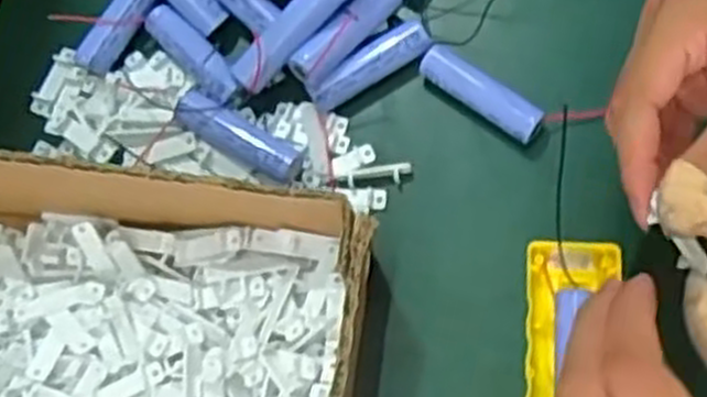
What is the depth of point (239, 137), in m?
0.414
